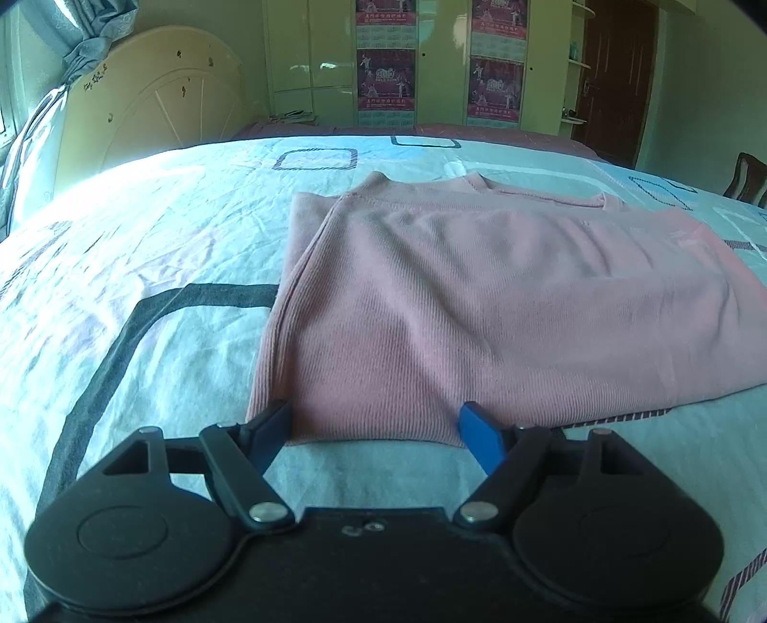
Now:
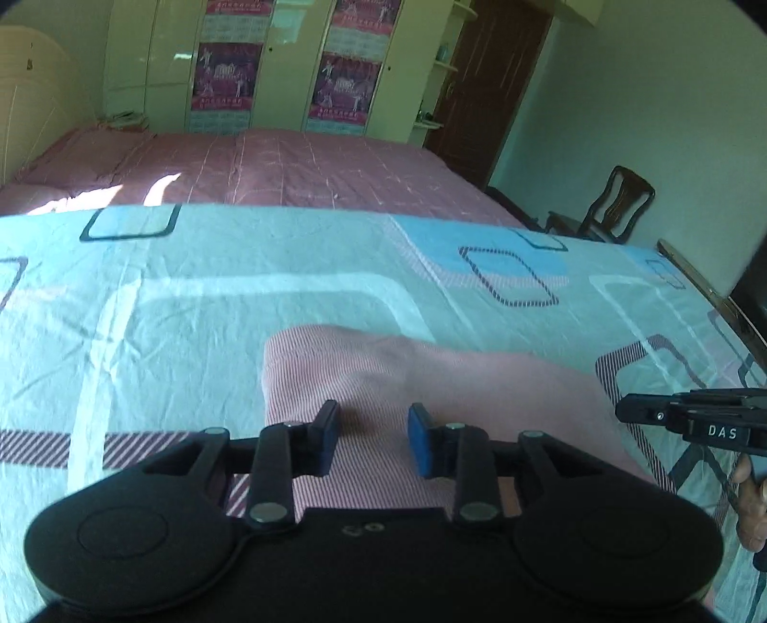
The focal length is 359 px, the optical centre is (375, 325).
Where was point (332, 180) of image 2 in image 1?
hidden
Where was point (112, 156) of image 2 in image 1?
hidden
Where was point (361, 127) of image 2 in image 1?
[515, 123]
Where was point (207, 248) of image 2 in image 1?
[490, 155]
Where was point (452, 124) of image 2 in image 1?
[593, 121]
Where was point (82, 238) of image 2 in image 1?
[396, 144]
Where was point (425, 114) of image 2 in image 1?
[568, 110]
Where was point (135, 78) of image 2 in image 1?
[300, 82]
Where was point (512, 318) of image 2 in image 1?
[666, 207]
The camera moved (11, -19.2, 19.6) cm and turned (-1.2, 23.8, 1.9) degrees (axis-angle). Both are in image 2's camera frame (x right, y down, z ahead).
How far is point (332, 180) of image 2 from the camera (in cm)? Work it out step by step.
In image 1: hidden, so can't triangulate
Estimated depth ≈ 107.0 cm
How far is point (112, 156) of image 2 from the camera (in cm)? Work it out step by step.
In image 1: hidden, so can't triangulate
Estimated depth ≈ 100.5 cm
